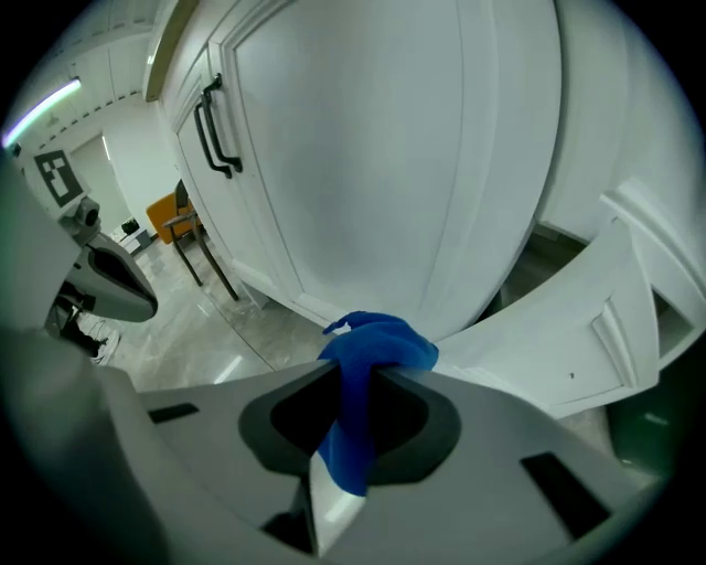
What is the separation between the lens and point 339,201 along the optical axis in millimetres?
133

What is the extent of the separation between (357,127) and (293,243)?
15.6 centimetres

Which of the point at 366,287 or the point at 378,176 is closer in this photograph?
the point at 378,176

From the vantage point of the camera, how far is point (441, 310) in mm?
151

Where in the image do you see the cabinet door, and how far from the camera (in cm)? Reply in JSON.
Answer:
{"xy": [387, 166], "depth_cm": 9.6}

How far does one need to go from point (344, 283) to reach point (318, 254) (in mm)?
48

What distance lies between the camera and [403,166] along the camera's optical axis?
91 mm

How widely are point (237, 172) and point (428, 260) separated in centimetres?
24.5

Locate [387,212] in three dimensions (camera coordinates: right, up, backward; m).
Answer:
(0.024, 0.047, -0.118)

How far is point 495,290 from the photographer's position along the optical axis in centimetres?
10.8

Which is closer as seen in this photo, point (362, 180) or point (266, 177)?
point (362, 180)

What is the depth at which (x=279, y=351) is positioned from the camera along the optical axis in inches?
19.04

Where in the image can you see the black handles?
[211, 127]

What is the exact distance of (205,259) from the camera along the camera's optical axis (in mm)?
954

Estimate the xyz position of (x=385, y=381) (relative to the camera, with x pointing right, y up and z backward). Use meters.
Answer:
(0.016, -0.055, -0.077)

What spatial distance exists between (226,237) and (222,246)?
8.9 centimetres

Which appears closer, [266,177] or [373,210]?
[373,210]

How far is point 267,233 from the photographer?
22.1 centimetres

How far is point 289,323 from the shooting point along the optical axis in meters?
0.551
